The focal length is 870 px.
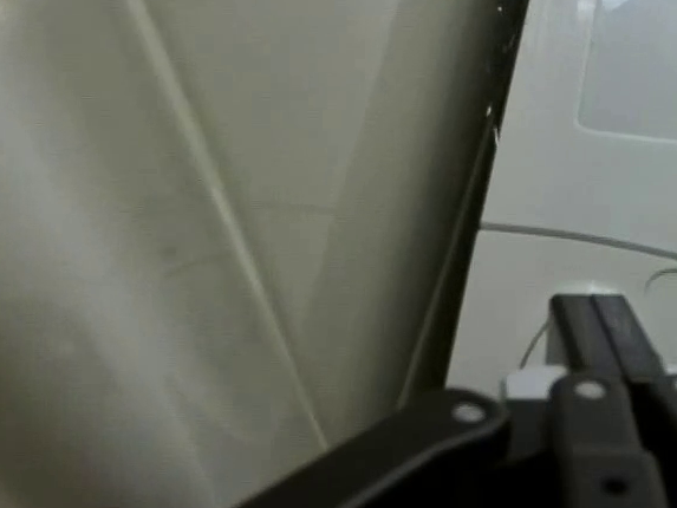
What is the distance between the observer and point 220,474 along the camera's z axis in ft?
0.430

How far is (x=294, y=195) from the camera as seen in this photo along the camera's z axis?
5.83 inches

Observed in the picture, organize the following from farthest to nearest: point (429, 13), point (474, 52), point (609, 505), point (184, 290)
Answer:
point (474, 52) → point (429, 13) → point (184, 290) → point (609, 505)

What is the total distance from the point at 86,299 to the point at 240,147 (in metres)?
0.039

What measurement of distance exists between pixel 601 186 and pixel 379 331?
0.066 m

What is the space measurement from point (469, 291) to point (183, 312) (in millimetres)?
98

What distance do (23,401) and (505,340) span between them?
12.2 centimetres

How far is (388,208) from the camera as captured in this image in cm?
19.6

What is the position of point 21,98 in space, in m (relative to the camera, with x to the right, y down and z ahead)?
(-0.030, -0.015, 0.086)

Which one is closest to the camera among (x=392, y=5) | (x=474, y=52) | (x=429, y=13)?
(x=392, y=5)

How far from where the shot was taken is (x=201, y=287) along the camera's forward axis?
0.121 metres

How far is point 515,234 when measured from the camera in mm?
205

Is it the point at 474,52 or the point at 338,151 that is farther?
the point at 474,52

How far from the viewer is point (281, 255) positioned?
0.477 feet

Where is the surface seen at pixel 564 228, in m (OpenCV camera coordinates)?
(0.054, -0.006, 0.202)

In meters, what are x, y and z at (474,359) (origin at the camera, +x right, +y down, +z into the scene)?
(0.031, 0.024, 0.192)

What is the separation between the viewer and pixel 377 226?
0.190 metres

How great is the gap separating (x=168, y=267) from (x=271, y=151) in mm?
33

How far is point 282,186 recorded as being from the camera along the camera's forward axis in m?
0.143

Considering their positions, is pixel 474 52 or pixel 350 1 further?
pixel 474 52

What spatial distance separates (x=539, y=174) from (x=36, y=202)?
150mm

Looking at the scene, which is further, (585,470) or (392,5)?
(392,5)

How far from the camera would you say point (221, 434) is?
0.131 m
